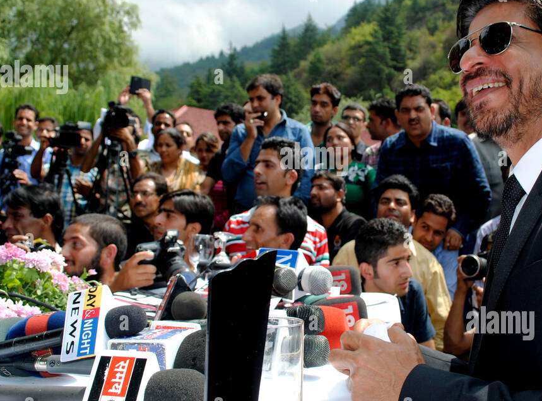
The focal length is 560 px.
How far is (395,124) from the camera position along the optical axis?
666 centimetres

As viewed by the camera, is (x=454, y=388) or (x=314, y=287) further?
(x=314, y=287)

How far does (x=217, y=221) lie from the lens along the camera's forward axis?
591 centimetres

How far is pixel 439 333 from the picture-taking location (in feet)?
13.3

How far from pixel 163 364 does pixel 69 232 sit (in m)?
2.46

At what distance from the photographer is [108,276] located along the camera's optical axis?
3.65 metres

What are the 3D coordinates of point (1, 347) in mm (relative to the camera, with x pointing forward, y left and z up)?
(1516, 696, -381)

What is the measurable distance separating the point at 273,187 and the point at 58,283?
2.69 meters

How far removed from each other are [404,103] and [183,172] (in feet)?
8.83

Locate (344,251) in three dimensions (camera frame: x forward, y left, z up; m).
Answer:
(4.26, -0.56, -0.39)

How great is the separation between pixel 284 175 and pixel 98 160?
210cm

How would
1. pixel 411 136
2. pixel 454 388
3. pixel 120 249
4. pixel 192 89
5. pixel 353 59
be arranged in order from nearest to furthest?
pixel 454 388, pixel 120 249, pixel 411 136, pixel 192 89, pixel 353 59

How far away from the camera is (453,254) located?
4.68m

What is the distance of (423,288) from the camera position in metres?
4.17

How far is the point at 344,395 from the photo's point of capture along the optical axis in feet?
4.84

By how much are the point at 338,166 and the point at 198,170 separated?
1752 mm

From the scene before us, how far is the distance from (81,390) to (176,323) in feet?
1.52

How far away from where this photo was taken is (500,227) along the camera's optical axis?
1520mm

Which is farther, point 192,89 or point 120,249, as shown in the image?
point 192,89

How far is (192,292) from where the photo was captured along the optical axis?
1.95 meters

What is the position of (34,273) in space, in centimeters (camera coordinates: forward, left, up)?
(220, 89, -27)

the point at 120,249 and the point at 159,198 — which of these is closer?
the point at 120,249

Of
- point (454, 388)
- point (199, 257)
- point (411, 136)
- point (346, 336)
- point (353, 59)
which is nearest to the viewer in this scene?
point (454, 388)
